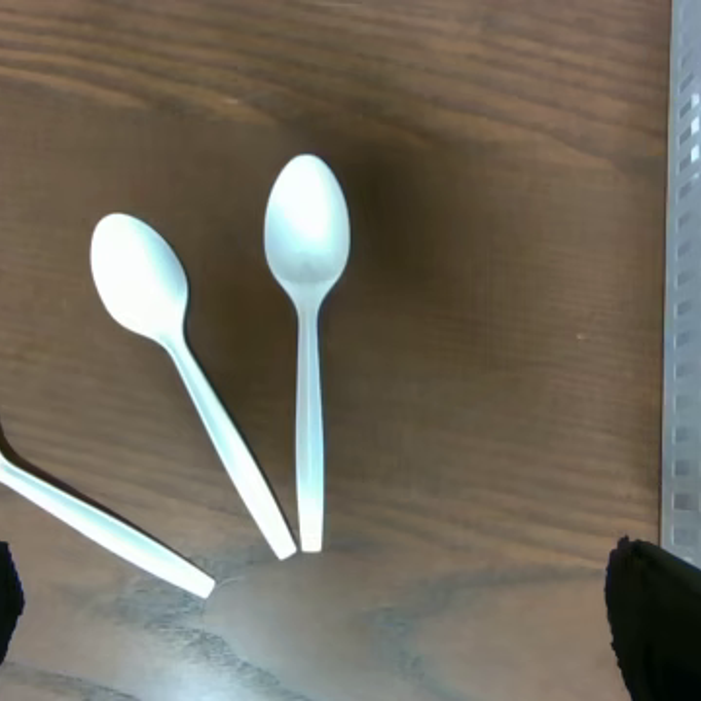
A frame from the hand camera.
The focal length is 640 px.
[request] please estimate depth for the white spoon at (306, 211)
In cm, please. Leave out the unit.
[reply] 27.8
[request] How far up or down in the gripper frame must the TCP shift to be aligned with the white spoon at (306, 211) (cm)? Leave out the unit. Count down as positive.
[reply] -0.5
